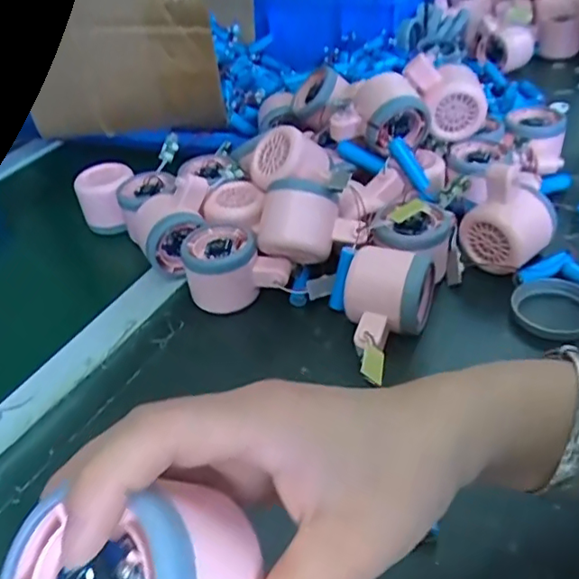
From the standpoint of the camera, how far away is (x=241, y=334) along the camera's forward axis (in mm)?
444

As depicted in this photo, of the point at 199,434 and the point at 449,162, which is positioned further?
the point at 449,162

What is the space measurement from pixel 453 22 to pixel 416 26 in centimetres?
5.2

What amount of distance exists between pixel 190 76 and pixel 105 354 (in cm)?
31.4

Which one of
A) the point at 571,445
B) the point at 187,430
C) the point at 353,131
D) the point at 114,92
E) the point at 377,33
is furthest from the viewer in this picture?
the point at 377,33

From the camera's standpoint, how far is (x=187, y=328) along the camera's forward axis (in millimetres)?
451

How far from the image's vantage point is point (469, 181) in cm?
46.8

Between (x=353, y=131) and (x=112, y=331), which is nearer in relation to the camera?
(x=112, y=331)

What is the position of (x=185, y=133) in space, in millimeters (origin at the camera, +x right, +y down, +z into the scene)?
(-114, -172, 625)

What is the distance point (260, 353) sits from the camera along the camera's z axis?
1.412ft

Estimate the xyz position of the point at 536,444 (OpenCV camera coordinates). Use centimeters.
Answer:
(8.8, 5.5, 20.3)

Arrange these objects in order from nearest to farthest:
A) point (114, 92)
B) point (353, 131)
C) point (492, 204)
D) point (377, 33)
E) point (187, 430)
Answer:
point (187, 430)
point (492, 204)
point (353, 131)
point (114, 92)
point (377, 33)

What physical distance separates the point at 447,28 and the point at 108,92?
0.48m

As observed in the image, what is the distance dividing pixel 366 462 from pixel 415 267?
24.0 cm

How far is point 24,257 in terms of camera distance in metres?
0.72

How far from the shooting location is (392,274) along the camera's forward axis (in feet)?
1.42

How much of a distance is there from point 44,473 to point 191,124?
1.307 ft

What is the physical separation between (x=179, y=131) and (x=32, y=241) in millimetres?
260

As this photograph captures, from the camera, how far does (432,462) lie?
0.18m

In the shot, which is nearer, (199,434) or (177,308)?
(199,434)

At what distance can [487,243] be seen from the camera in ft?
1.45

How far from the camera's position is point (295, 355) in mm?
420

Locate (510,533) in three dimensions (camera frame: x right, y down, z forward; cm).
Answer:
(11.5, 12.7, 29.6)
